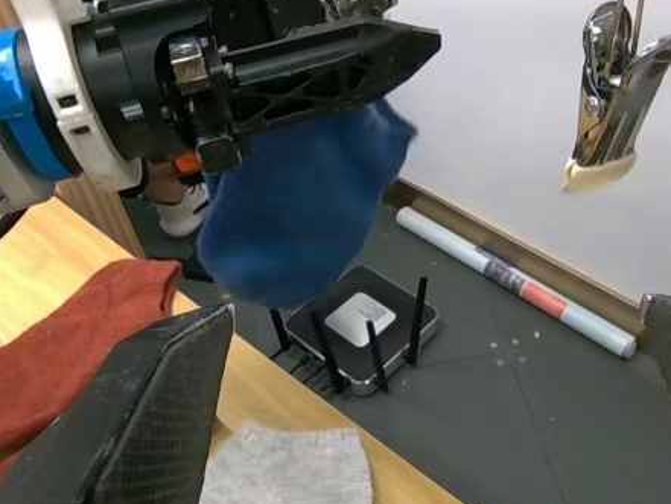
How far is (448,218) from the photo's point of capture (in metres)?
1.340

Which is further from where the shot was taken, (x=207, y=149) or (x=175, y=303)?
(x=175, y=303)

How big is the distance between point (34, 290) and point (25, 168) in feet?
0.919

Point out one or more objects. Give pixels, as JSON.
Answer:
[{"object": "blue sock", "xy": [300, 204]}]

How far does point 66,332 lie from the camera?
0.412 meters

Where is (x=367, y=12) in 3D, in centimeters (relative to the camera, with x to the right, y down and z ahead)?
(1.1, -8.4, 20.8)

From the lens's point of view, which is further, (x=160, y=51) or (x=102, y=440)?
(x=160, y=51)

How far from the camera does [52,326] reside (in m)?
0.418

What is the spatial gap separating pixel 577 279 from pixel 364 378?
18.03 inches

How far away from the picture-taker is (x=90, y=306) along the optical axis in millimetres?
427

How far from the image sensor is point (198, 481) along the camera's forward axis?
0.289ft

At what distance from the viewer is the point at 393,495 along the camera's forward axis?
0.997ft

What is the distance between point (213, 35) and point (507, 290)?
1067 mm

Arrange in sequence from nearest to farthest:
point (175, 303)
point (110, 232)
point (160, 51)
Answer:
point (160, 51) → point (175, 303) → point (110, 232)

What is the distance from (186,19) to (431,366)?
96.3 cm

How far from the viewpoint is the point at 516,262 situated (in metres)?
1.224

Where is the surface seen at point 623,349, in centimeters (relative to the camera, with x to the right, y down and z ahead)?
(52.8, 17.9, 105.0)

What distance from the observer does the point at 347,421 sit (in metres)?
0.340
